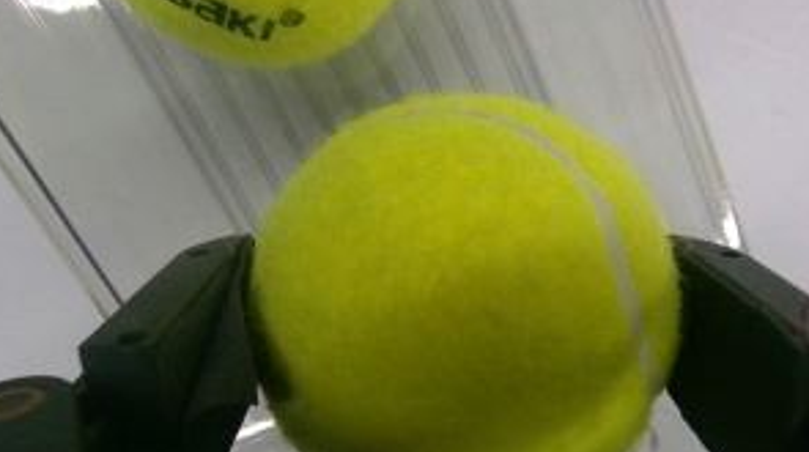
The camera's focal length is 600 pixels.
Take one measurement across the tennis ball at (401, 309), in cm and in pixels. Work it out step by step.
Real span ≈ 6.7 cm
Opposite edges: (250, 309), (678, 309)
Span in the image = 678 - 250 = 428 px
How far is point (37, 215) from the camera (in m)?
0.159
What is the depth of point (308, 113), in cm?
15.6
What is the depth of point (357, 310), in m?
0.082
